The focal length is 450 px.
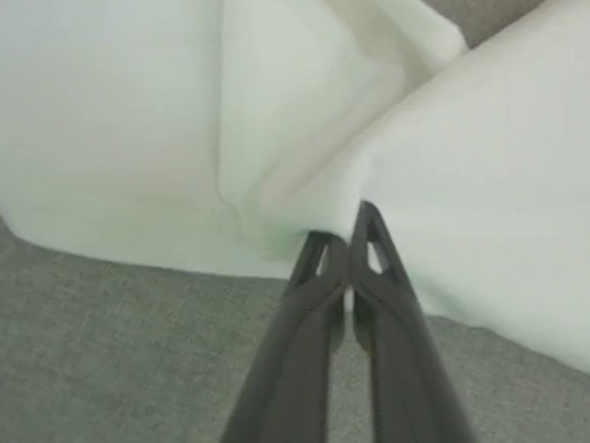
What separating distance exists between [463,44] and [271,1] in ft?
0.207

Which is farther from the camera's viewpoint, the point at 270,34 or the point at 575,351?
the point at 575,351

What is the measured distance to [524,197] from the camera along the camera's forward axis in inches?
5.87

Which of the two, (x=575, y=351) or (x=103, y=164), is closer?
(x=103, y=164)

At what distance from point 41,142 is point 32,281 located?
4.0 centimetres

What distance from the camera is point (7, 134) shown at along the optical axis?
13.3cm

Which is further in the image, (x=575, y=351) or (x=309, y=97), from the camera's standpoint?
(x=575, y=351)

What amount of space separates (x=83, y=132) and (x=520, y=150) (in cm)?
13.7

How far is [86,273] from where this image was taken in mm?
140

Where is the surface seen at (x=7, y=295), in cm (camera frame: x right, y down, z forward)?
(-8.1, 2.1, 13.6)

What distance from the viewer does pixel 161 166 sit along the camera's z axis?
0.141m

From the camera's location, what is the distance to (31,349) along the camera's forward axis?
0.458 feet

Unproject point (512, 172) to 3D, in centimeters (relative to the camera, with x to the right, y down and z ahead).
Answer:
(7.1, -1.6, 14.4)

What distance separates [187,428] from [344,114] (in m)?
0.112

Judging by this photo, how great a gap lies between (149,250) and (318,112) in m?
0.067

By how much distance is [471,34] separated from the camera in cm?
15.2

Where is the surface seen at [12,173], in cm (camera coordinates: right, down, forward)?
(-8.1, -1.4, 13.5)

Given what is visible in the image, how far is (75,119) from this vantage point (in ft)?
0.443

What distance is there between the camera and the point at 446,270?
0.148 meters

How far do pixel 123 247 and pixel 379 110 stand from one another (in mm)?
89

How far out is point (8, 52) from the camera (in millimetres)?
128
